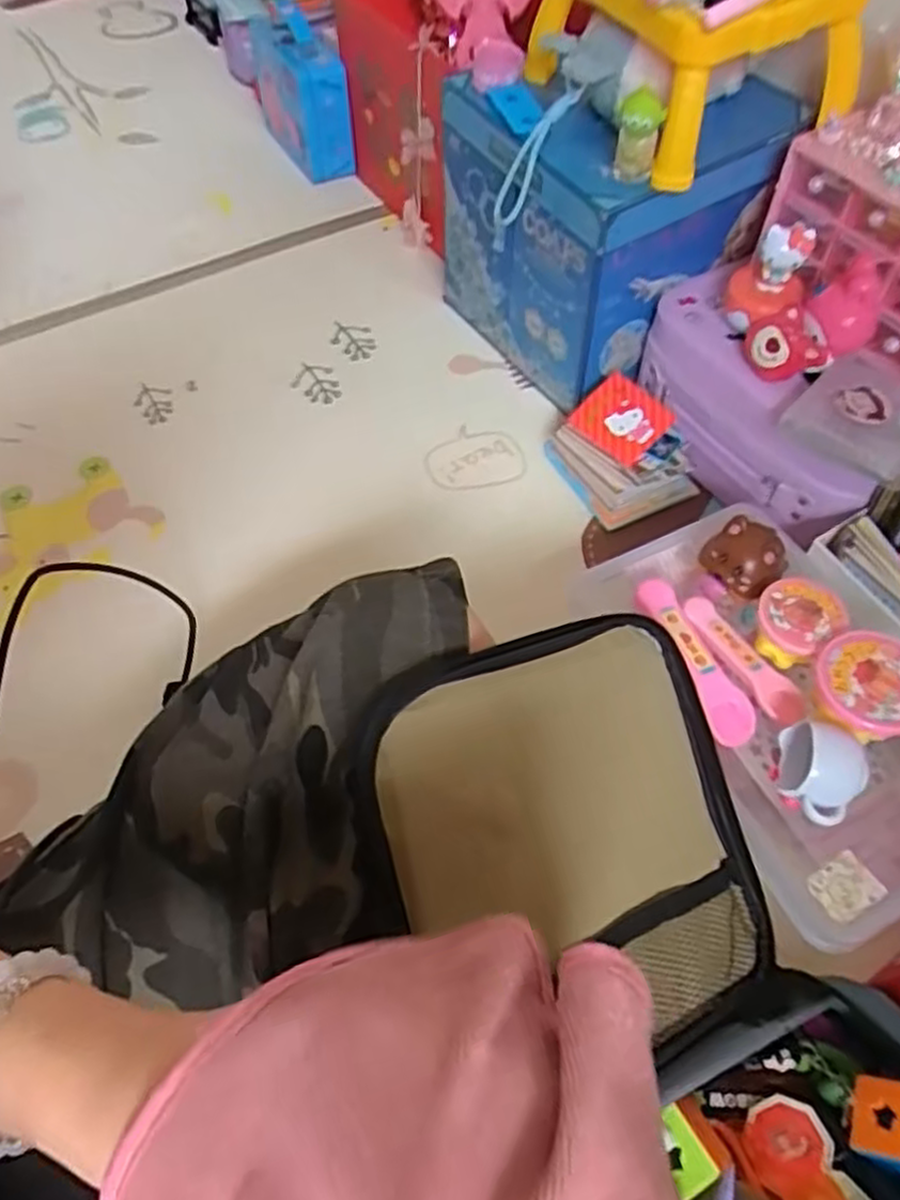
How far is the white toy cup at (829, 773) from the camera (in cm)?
45.5
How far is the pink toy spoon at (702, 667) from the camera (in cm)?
51.1
